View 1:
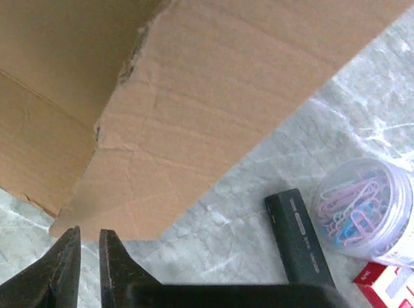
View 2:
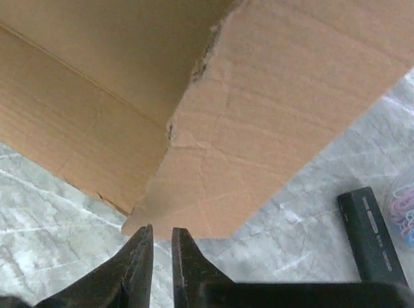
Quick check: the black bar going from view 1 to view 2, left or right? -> right
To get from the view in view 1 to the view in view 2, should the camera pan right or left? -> left
